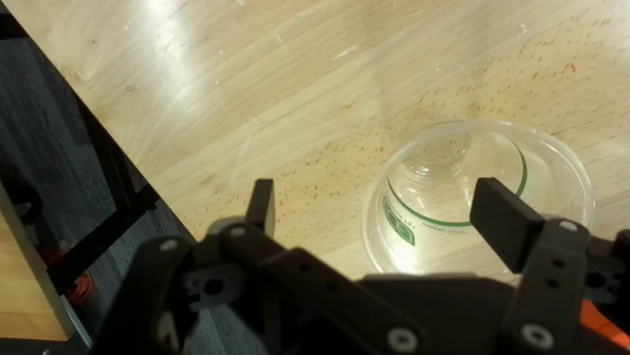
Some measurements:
**what depth is the spot at (x=406, y=169) at**
10.7 inches

**Would the spot at (x=563, y=262) be farther from the viewpoint than the spot at (x=454, y=217)? Answer yes or no.**
no

**Judging from the image, how far is the spot at (x=406, y=169) from the spot at (x=84, y=152)?**
54.9 inches

**Depth reading at the spot at (x=308, y=57)?**
9.8 inches

**Work out how far the spot at (x=173, y=227) is from the camera's viewpoint.**
56.1 inches

**please estimate depth for the spot at (x=84, y=152)**
52.0 inches

